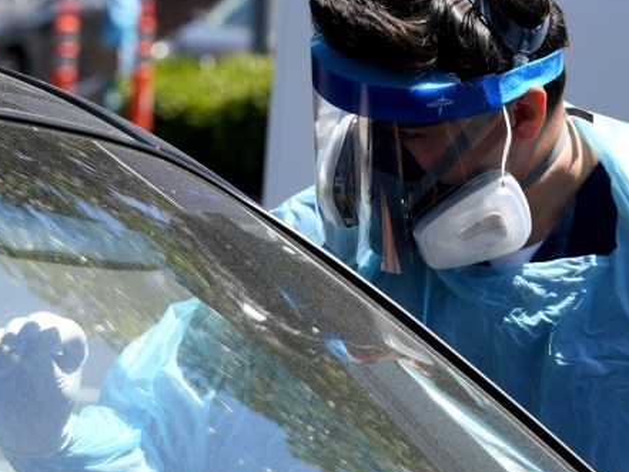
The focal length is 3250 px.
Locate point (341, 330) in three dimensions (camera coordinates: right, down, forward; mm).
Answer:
(29, 99, 3438)

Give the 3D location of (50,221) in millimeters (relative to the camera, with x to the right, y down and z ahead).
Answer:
(-260, -14, 3205)

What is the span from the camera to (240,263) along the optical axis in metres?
3.44

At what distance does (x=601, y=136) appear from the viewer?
4579 mm

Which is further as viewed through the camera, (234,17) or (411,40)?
(234,17)

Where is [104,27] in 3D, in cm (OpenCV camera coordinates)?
(-182, -181, 2834)

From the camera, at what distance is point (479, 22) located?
414cm

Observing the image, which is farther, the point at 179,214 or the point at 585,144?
the point at 585,144

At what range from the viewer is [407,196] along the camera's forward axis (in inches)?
173

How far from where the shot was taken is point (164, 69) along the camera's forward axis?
23881 millimetres

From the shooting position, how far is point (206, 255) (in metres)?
3.41

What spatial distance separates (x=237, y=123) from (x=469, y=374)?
16.3 m

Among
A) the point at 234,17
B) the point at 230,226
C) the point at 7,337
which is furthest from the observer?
the point at 234,17

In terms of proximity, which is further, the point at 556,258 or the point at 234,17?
the point at 234,17

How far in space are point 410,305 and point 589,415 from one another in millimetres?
390

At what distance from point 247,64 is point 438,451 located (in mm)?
20034

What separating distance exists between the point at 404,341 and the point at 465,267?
37.4 inches

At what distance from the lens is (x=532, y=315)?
14.5 ft

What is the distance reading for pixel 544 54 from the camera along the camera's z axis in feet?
14.2

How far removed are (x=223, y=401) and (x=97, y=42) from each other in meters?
25.4

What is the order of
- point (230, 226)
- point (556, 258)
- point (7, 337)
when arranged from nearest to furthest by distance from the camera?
point (7, 337)
point (230, 226)
point (556, 258)

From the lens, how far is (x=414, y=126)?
430cm

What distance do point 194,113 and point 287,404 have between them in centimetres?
1712
